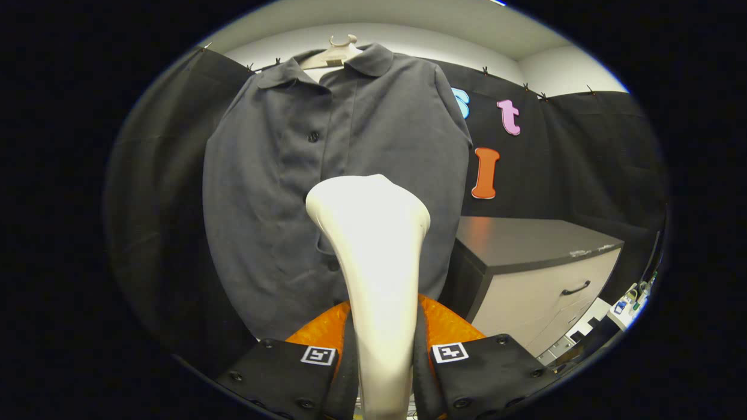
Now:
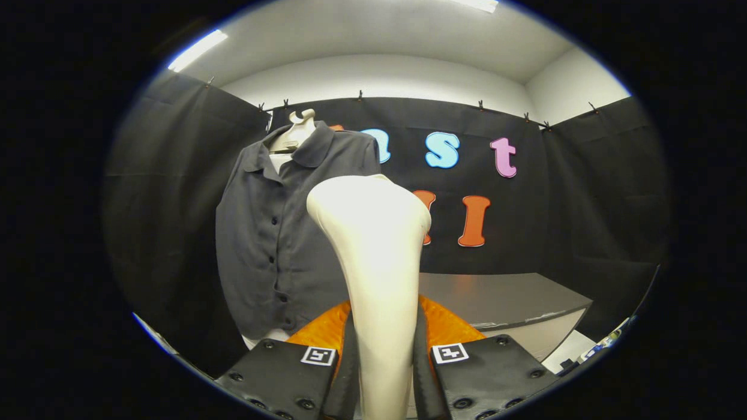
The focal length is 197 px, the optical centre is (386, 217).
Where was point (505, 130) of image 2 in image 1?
[508, 94]
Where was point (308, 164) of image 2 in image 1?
[370, 71]
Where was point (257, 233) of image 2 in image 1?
[283, 160]
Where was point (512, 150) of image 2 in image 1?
[515, 111]
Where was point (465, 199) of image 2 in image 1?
[477, 150]
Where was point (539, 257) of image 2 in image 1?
[542, 214]
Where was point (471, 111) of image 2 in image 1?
[477, 74]
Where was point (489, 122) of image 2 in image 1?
[493, 85]
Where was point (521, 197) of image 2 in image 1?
[525, 154]
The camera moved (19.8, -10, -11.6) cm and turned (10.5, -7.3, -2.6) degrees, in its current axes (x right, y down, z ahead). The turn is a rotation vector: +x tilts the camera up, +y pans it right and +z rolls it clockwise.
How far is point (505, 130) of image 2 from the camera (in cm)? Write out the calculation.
Match in image 1: (508, 94)
Lens distortion: too large to triangulate
Depth by eye ≈ 108.2 cm
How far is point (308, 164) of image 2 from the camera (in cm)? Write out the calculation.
Match in image 1: (370, 71)
Lens distortion: too large to triangulate
Depth by eye ≈ 41.4 cm
